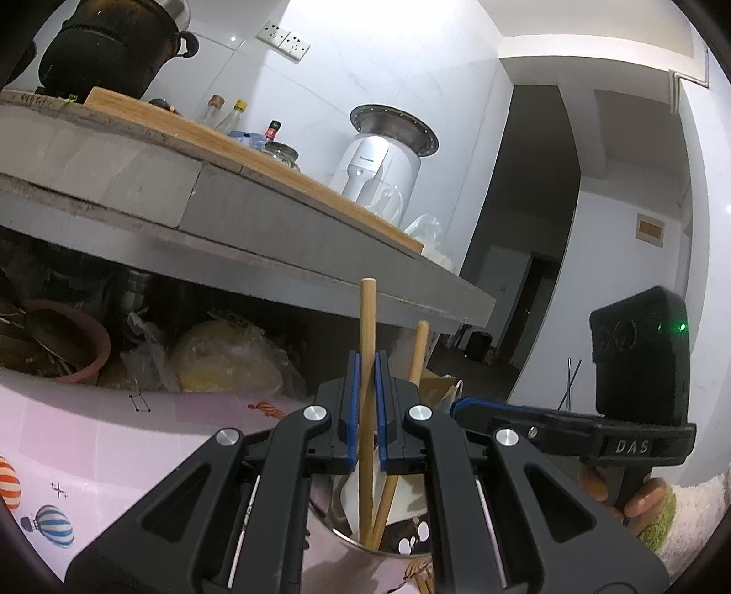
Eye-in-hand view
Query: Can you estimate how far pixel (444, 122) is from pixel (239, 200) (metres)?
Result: 1.263 metres.
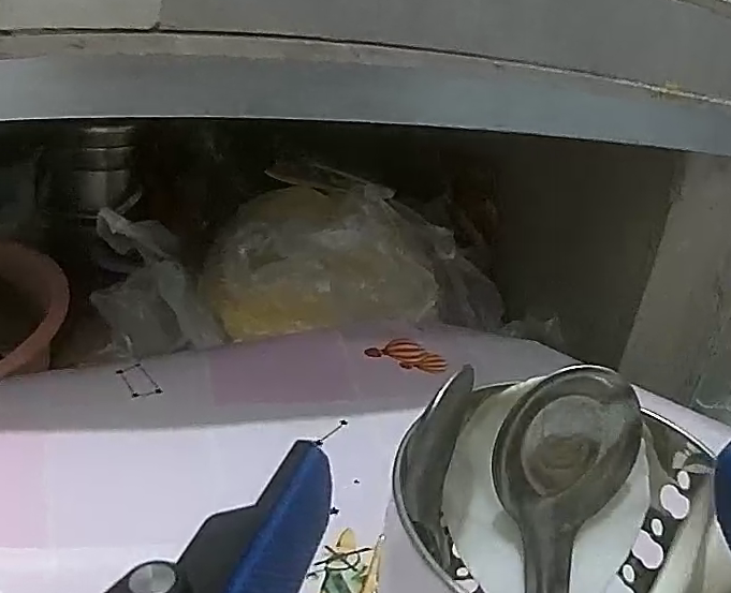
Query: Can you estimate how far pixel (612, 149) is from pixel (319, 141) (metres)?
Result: 0.338 metres.
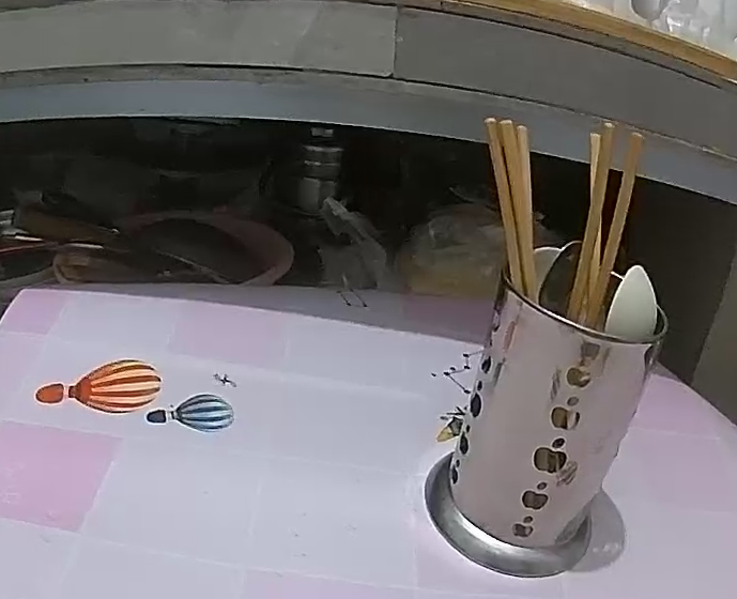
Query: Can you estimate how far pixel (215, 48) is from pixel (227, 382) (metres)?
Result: 0.259 metres.
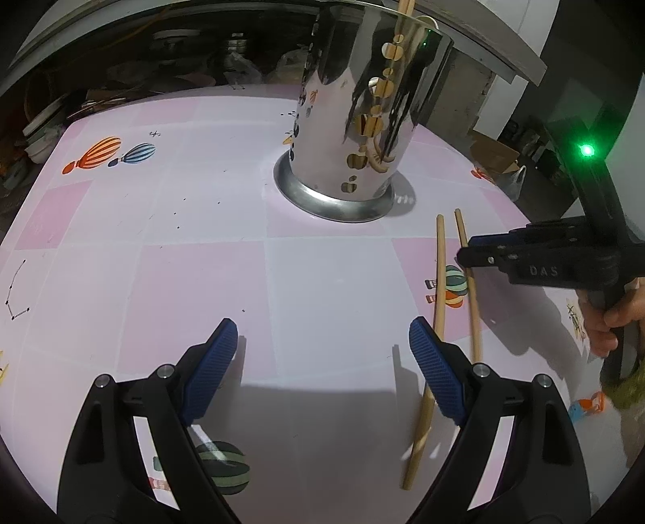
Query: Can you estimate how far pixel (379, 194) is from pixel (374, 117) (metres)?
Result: 0.083 metres.
